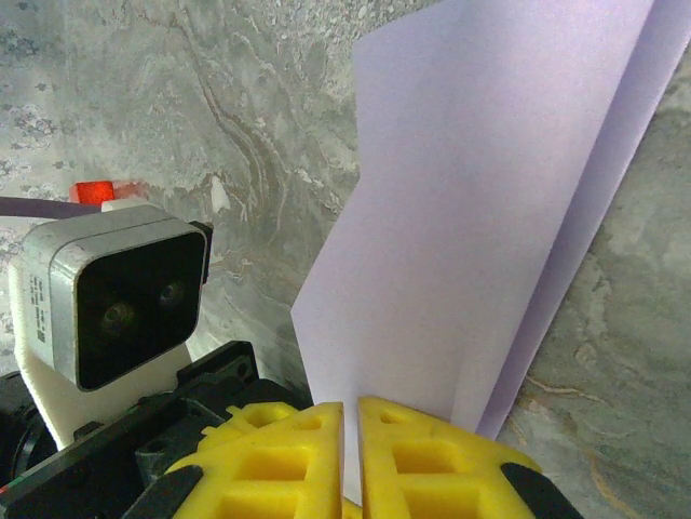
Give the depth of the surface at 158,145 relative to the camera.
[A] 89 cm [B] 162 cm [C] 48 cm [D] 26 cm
[D]

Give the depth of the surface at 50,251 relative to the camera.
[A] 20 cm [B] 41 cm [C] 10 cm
[C]

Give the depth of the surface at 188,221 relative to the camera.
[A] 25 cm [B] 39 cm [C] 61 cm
[A]

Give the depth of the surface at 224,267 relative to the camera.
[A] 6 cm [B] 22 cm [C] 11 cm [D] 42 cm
[B]

